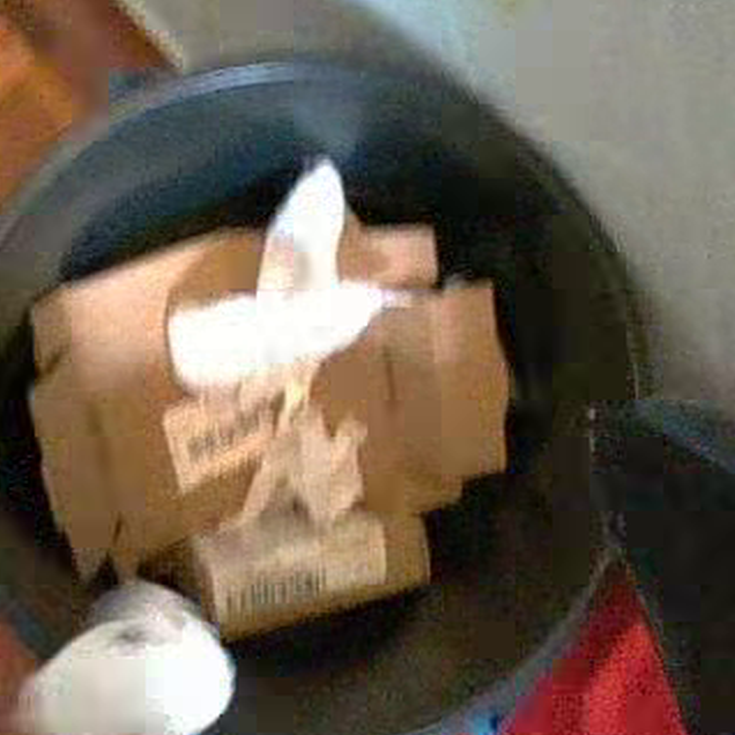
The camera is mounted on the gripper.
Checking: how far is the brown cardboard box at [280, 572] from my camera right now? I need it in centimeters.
48.5
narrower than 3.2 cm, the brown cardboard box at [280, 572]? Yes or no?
No.
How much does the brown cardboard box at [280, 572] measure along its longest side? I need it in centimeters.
12.7
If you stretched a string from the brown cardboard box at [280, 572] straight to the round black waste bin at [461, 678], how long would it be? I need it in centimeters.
11.6
